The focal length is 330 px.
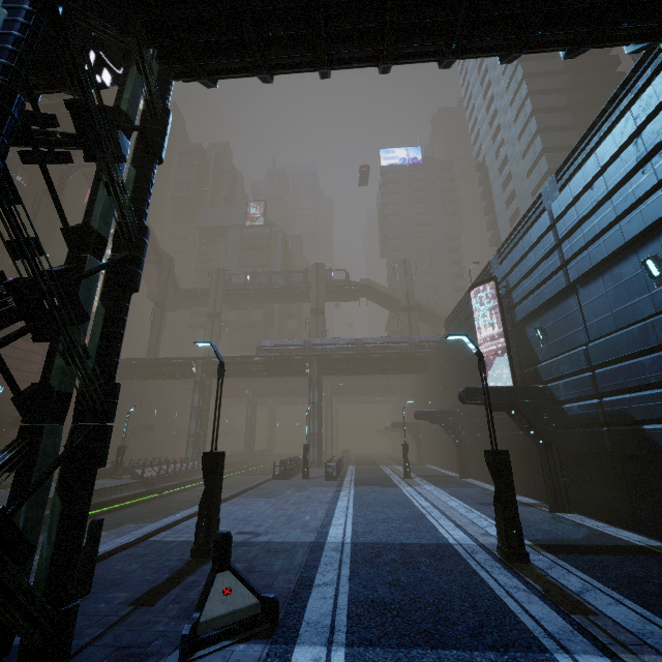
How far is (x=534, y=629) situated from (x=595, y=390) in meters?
9.15

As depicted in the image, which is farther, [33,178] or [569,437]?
[33,178]

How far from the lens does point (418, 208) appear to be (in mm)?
73250

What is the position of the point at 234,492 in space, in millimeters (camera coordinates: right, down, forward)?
(-6182, 10347, 21156)

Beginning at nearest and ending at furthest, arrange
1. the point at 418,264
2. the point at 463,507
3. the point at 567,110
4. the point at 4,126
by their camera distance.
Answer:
the point at 4,126 < the point at 463,507 < the point at 567,110 < the point at 418,264

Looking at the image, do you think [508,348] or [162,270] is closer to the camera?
[508,348]

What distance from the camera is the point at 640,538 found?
9586 millimetres

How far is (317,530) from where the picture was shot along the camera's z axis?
1079 centimetres

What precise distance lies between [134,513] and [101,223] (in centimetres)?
1889

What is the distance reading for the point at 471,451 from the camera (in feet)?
80.6

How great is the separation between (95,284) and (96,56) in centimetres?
577

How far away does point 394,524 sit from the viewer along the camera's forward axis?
11.4 meters

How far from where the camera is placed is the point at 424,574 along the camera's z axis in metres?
7.16

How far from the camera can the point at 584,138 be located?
12.2m

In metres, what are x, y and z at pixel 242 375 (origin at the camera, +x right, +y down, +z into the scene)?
(-10.52, 5.35, 39.38)

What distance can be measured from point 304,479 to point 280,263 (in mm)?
53695

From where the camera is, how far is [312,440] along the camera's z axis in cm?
3819

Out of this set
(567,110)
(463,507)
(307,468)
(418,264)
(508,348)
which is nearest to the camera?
(463,507)

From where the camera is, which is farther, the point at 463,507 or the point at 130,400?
the point at 130,400

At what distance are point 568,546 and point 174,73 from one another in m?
15.3

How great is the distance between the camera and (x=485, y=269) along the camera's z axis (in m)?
21.3

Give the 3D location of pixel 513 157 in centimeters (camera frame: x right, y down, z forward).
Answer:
(2477, -2351, 4491)

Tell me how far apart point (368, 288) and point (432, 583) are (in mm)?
49445
